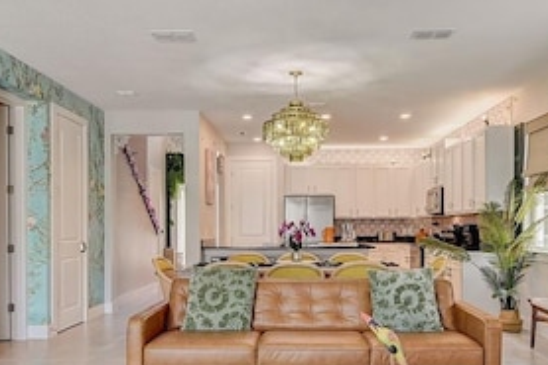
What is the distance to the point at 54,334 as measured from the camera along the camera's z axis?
19.0 ft

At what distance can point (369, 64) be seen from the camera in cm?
533

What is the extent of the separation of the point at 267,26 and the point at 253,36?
256 millimetres

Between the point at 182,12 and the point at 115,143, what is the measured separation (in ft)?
13.1

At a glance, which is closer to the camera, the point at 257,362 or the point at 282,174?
the point at 257,362

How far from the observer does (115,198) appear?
7.80 meters

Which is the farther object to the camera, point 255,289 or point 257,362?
point 255,289

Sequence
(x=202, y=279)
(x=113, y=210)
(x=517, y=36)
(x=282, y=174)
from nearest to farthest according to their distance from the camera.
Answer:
(x=202, y=279)
(x=517, y=36)
(x=113, y=210)
(x=282, y=174)

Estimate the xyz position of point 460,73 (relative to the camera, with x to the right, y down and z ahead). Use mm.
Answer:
(1943, -1099, 5661)

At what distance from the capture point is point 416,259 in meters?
9.10

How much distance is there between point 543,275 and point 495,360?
2836 millimetres

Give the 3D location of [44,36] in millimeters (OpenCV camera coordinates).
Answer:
(-1912, -1198, 4748)

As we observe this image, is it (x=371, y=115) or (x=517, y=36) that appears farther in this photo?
(x=371, y=115)

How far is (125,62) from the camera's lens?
17.8 feet

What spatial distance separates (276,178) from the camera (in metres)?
10.3

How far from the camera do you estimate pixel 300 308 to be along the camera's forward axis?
3.79m

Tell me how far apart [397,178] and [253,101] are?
4606 mm

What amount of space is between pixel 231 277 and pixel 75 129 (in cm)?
376

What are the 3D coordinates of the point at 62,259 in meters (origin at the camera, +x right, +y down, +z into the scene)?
(-2.36, 0.89, 6.12)

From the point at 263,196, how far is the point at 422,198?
9.78ft

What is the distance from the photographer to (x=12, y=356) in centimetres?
491

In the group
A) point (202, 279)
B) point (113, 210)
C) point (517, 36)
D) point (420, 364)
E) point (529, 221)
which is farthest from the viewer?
point (113, 210)

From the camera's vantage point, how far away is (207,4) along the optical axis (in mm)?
3994
